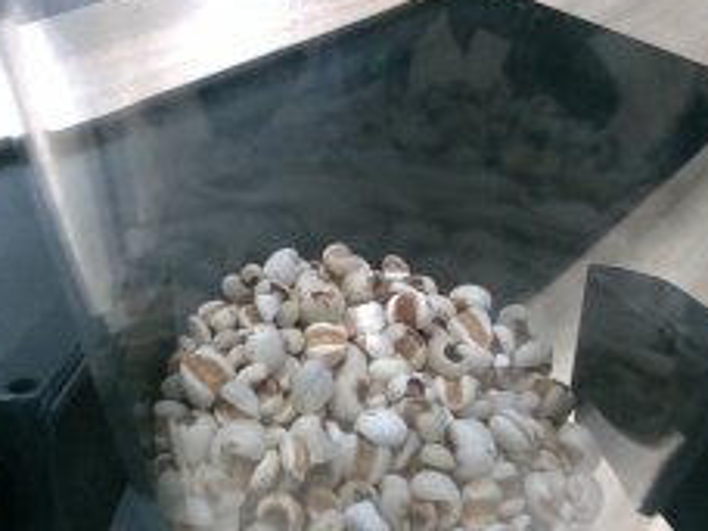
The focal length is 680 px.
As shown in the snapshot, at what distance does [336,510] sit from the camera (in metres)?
0.064

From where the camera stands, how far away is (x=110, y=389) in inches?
2.93

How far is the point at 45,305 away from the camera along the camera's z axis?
21.9 cm

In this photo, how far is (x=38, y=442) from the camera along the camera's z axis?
6.6cm

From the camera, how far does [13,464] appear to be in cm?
6.7
